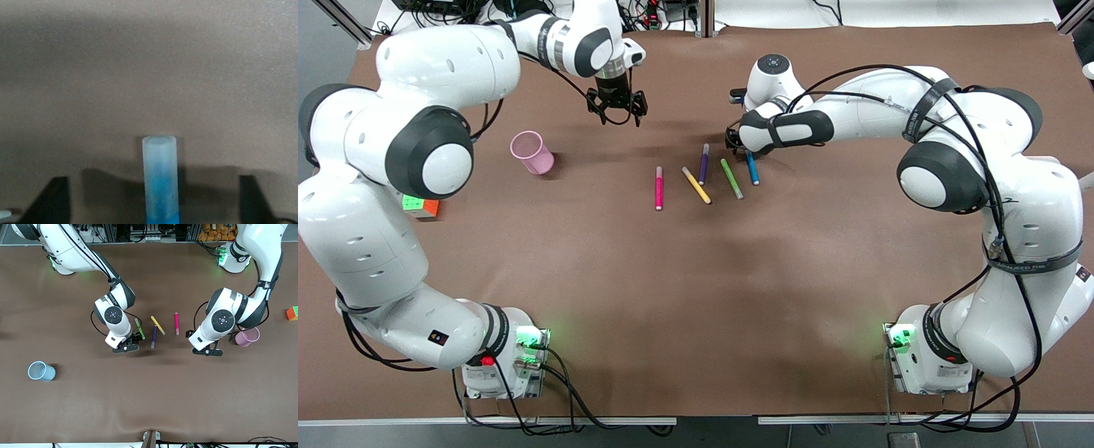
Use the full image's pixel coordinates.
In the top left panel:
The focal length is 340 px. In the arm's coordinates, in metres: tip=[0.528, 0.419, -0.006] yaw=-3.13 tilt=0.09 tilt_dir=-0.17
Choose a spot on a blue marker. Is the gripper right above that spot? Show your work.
Blue marker: pixel (161, 202)
Spot straight below the gripper: (154, 186)
Error right in the picture ≈ 0.006 m
Error up in the picture ≈ 0.002 m
Picture right, in the arm's axes = (cos(yaw), sin(yaw)) = (cos(-3.13), sin(-3.13)) = (-1.000, -0.012)
Picture up, in the arm's axes = (-sin(yaw), cos(yaw)) = (0.012, -1.000)
Move = error right × picture right + error up × picture up = 0.006 × (-1.000, -0.012) + 0.002 × (0.012, -1.000) = (-0.006, -0.002) m
Goal = tip + move = (0.528, 0.419) + (-0.006, -0.002) = (0.522, 0.417) m
Distance to move = √((-0.006)² + (-0.002)²) = 0.006 m
Lined up (within 0.02 m)? 0.006 < 0.02, so yes
